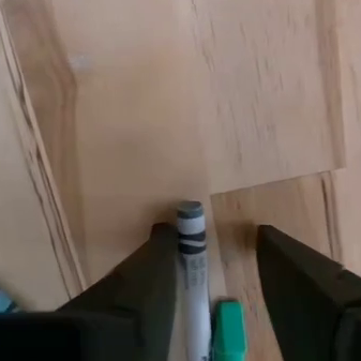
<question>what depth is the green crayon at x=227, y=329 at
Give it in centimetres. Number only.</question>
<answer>10.7</answer>
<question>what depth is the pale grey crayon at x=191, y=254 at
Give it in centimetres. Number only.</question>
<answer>10.0</answer>
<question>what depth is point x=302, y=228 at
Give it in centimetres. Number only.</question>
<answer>10.6</answer>
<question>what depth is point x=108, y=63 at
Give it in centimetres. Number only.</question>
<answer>9.0</answer>
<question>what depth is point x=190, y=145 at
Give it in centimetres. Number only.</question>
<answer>9.7</answer>
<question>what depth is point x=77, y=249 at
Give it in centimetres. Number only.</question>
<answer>10.3</answer>
